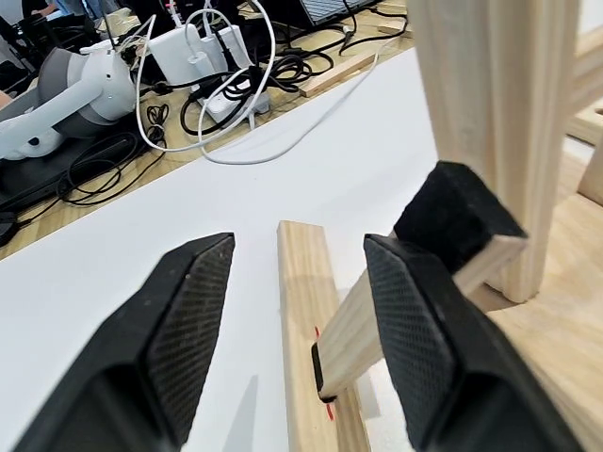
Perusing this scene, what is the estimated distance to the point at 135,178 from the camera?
0.38m

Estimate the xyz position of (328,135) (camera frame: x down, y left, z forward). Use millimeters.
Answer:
(-113, -33, 328)

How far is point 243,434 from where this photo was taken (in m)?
0.16

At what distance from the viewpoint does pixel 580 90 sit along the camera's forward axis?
91mm

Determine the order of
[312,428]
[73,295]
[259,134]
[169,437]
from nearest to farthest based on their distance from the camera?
[169,437], [312,428], [73,295], [259,134]

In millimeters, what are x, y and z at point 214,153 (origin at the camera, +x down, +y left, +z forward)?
(-101, 107, 360)

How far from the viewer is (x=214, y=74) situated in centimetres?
40.5

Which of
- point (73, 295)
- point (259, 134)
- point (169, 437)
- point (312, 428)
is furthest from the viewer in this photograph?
point (259, 134)

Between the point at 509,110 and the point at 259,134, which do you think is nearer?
the point at 509,110

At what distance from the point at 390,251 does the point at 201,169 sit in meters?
0.31

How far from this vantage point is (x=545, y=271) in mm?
156

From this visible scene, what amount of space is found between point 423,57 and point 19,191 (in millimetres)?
527

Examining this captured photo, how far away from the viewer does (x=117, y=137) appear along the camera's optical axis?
1.356ft

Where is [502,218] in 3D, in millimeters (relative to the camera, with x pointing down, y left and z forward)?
(-3, -43, 60)

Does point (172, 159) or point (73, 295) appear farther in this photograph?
point (172, 159)

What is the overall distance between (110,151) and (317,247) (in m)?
0.35

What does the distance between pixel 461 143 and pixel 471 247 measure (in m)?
0.04

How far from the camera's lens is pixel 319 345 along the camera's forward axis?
151 mm

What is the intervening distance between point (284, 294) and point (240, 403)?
0.07m

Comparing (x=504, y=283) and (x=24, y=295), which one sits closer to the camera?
(x=504, y=283)

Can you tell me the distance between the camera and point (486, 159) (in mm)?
86

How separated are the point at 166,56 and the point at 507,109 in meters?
0.49

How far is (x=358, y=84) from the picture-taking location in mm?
386
